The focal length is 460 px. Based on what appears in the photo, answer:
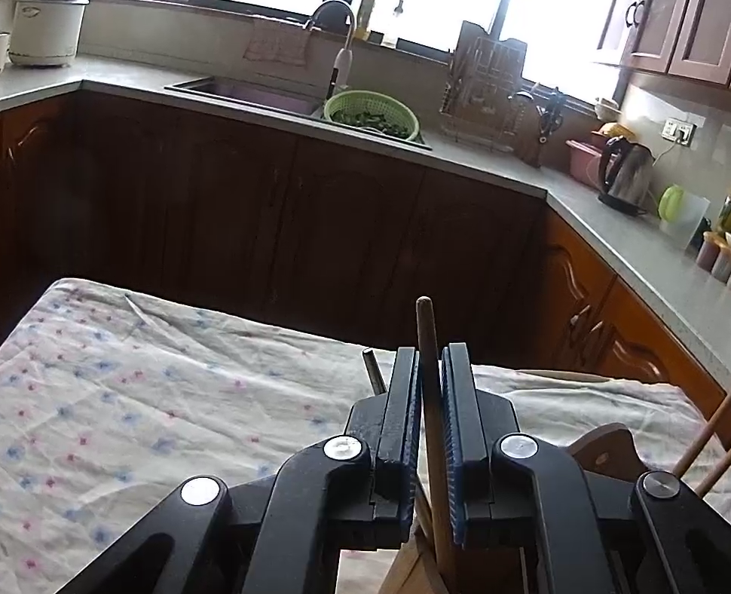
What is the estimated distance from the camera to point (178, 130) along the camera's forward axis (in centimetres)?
115.4

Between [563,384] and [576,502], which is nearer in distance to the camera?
[576,502]

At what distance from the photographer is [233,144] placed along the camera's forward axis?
1.176m

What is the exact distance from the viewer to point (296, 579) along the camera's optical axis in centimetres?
5.4

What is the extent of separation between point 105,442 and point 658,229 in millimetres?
1419

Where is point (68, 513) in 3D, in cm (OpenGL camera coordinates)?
(-19.7, -14.7, -23.6)

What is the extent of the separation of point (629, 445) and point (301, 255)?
48.40 inches

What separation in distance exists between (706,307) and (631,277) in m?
0.166

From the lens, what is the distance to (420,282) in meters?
1.378

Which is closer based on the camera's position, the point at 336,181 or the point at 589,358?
the point at 589,358

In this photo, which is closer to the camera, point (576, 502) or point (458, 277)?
point (576, 502)

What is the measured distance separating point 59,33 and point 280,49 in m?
0.827

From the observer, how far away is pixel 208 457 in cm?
31.8

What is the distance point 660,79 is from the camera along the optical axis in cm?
146.1

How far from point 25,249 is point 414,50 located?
1534mm

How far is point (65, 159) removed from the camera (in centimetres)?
116.3

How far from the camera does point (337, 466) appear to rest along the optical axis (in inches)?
3.06

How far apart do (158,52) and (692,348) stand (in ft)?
6.423

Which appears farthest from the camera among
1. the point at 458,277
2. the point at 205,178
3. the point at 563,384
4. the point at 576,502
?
the point at 458,277

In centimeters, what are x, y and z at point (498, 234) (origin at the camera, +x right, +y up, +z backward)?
(37.8, 17.7, -128.3)

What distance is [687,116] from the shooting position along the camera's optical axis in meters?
1.299

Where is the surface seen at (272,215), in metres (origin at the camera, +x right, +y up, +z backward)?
(-0.265, 0.225, -1.283)

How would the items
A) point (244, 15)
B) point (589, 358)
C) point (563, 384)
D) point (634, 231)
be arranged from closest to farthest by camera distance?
point (563, 384) → point (589, 358) → point (634, 231) → point (244, 15)
